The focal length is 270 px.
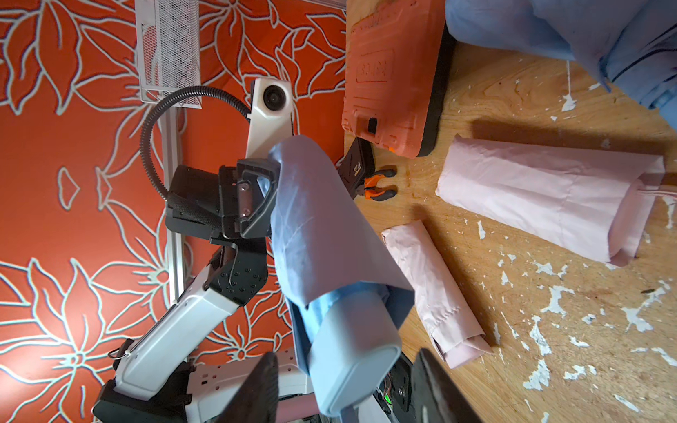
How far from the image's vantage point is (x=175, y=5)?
588mm

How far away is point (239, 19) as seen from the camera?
67.9cm

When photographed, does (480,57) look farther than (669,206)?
Yes

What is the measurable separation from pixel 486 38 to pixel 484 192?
137mm

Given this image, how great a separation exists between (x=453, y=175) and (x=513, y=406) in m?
0.23

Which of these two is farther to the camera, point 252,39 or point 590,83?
point 252,39

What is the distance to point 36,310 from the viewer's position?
2.051 feet

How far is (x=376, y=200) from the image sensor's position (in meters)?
0.54

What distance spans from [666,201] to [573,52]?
11.0 centimetres

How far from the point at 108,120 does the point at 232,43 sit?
323mm

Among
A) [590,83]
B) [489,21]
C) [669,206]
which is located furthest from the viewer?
[489,21]

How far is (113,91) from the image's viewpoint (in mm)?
620

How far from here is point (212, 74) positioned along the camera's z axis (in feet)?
2.22

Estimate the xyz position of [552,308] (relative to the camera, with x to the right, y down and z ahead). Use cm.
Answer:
(19.0, 8.0, 23.7)

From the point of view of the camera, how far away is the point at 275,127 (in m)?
0.26

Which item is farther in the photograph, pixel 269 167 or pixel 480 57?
pixel 480 57

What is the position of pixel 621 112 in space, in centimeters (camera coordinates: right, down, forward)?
(20.4, -6.6, 18.9)

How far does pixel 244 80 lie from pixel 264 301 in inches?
21.71

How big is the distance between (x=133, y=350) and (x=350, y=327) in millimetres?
409

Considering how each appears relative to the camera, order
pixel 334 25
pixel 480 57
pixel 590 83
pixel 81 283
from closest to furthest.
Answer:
pixel 590 83 → pixel 480 57 → pixel 81 283 → pixel 334 25

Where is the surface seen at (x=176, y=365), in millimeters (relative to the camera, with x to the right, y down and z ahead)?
(-221, 196, 385)

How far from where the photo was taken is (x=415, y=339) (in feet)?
1.44

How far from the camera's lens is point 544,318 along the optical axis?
24.4cm
